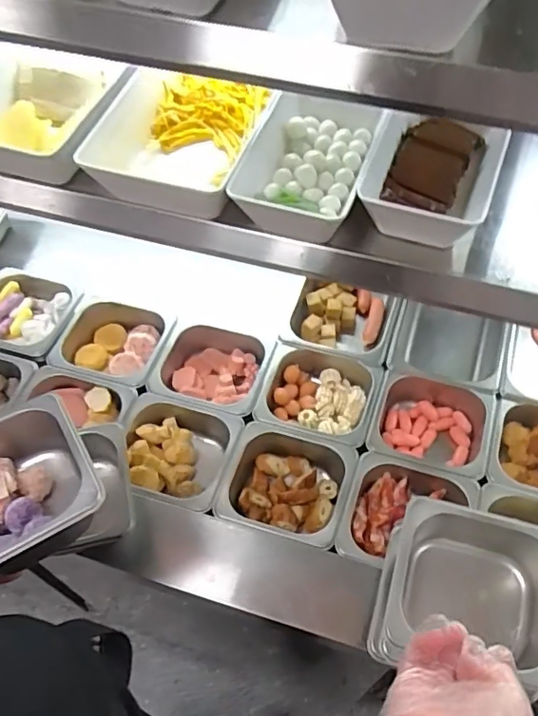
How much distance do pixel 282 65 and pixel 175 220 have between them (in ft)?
0.896

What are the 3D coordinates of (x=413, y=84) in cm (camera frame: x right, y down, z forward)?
(12.8, -23.5, 53.9)

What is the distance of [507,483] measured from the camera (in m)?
0.772

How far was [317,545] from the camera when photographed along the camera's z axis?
726 millimetres

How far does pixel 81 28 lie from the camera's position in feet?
2.068

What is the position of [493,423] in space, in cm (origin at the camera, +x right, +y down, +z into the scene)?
(33.7, 10.3, 83.4)

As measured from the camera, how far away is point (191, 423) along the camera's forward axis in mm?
874

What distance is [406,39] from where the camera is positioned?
1.799 ft

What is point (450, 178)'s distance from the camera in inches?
28.81

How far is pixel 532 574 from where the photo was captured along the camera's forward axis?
1.854 ft

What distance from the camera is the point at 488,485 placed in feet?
2.528

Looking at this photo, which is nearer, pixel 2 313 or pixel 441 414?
pixel 441 414

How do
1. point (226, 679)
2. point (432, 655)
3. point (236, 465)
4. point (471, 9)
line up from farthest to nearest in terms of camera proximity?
point (226, 679)
point (236, 465)
point (471, 9)
point (432, 655)

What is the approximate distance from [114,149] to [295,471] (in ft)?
1.711

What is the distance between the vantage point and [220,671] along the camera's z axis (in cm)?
129.1

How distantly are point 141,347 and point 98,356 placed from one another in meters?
0.076

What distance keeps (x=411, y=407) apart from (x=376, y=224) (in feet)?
1.070

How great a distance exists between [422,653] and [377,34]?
0.522m

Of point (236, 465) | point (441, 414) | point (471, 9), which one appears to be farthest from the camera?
point (441, 414)

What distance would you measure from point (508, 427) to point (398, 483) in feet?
0.668

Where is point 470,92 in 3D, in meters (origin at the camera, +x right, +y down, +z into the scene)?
(0.178, -0.227, 0.535)

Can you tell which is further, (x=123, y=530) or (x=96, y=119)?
(x=96, y=119)
